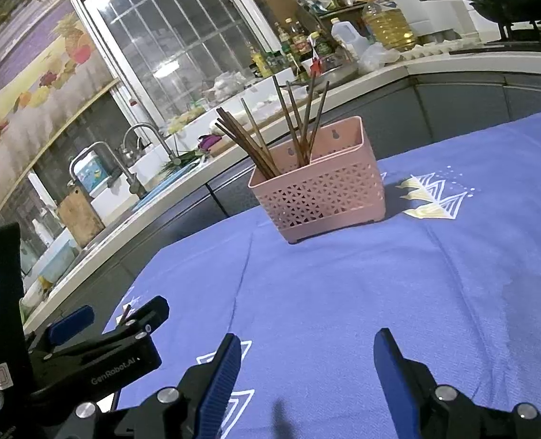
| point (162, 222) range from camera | 85cm |
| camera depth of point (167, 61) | 134cm |
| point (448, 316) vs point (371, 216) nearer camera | Point (448, 316) |
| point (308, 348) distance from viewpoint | 26cm |
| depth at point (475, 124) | 67cm |
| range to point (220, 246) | 55cm |
